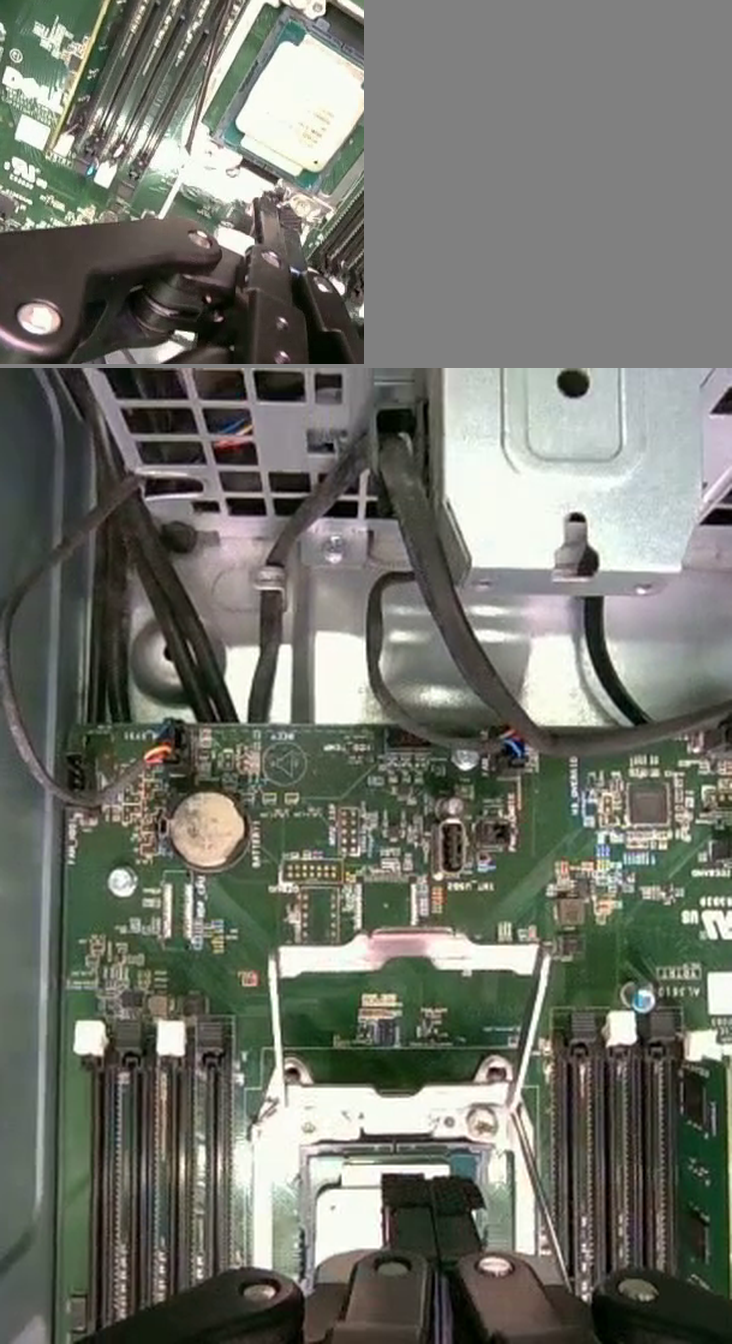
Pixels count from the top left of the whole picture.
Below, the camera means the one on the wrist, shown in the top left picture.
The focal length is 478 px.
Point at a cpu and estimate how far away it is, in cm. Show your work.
Position in the image: (302, 106)
Edges: (275, 152), (336, 54)
Size in pixels = sqrt((336 - 275)^2 + (152 - 54)^2) = 115 px
Real size: about 4.3 cm
Depth = focal length * real size / size in pixels = 478 * 4.3 / 115 = 17.9 cm
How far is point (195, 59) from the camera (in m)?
0.186
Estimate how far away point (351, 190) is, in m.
0.211
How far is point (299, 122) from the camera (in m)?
0.190
